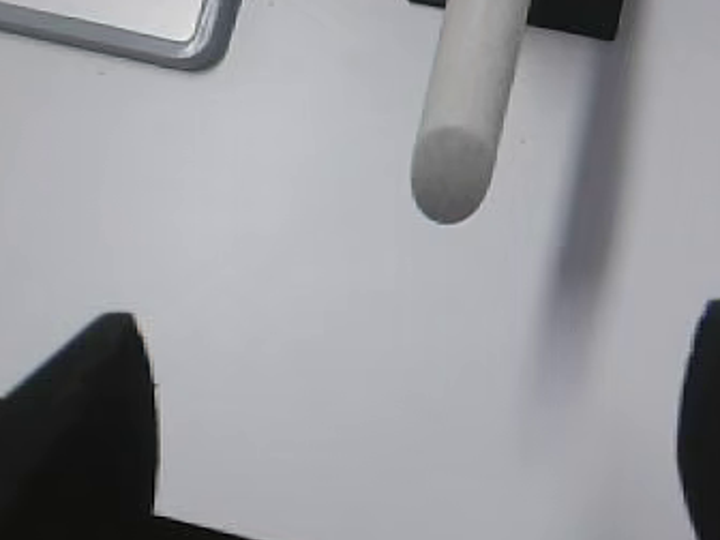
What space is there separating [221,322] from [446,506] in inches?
3.91

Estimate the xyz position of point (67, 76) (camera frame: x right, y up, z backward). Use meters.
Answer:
(-0.106, 0.071, -0.388)

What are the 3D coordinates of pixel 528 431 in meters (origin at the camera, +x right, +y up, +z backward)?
(0.057, -0.054, -0.358)

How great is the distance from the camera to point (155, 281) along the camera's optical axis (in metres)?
0.378

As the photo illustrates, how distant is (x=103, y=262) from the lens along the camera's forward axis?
1.250 feet

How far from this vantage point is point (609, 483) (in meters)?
0.354

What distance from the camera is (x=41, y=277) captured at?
383 millimetres

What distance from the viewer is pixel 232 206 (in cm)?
37.7

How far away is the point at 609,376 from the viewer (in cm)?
35.6

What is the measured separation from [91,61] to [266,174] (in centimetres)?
7.8

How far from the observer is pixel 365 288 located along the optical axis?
36.9 cm

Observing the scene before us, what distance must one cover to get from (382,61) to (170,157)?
0.275ft

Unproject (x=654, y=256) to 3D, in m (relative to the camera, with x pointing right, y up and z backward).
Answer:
(0.101, 0.005, -0.357)

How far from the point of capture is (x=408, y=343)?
0.366 m

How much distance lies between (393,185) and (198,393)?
98mm

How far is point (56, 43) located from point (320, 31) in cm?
9.7

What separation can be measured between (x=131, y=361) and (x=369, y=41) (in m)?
0.279

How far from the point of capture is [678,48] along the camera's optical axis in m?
0.362
